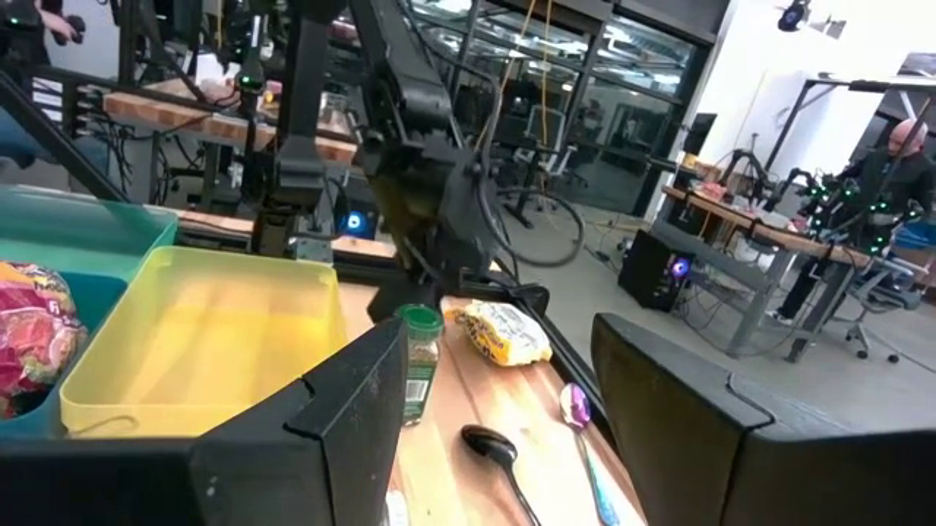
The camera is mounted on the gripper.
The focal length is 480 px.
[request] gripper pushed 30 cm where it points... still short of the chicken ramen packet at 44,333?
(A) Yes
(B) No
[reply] (B) No
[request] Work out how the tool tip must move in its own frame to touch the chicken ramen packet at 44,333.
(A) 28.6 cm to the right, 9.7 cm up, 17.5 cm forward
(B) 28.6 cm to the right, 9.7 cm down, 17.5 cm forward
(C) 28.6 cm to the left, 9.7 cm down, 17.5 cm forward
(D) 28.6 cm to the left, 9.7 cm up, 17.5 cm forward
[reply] (C) 28.6 cm to the left, 9.7 cm down, 17.5 cm forward
